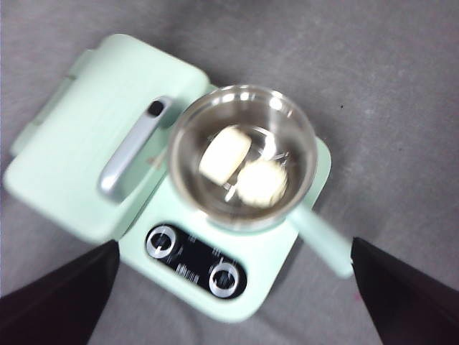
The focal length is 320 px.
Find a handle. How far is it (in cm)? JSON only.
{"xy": [325, 241], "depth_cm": 32.0}
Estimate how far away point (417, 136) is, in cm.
46.7
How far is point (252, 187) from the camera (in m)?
0.34
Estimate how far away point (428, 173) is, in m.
0.45
